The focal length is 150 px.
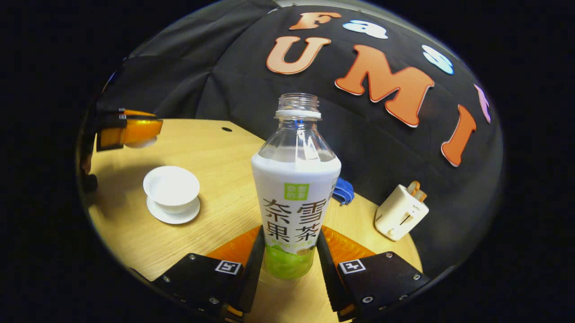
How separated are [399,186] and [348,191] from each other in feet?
0.727

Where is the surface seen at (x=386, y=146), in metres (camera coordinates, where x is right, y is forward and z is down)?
(0.354, 0.432, -0.076)

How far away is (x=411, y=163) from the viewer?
39.5 centimetres

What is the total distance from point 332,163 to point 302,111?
0.129 ft

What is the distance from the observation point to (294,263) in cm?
10.8

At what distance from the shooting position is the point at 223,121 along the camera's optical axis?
0.713 metres

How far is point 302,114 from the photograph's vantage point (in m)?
0.082

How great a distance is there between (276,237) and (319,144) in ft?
0.268

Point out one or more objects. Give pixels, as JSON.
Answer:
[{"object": "teacup", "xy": [170, 187]}]

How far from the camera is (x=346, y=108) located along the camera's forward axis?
18.07 inches

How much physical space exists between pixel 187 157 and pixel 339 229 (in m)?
0.451

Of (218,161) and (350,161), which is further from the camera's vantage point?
(350,161)

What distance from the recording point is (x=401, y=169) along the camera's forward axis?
42.2 cm

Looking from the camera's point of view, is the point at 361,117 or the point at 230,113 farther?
the point at 230,113

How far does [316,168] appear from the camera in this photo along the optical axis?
7.4 centimetres

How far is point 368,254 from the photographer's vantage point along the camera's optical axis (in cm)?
7.2

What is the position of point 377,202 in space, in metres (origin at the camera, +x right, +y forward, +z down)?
(0.376, 0.512, 0.176)

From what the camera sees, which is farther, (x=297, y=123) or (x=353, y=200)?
(x=353, y=200)
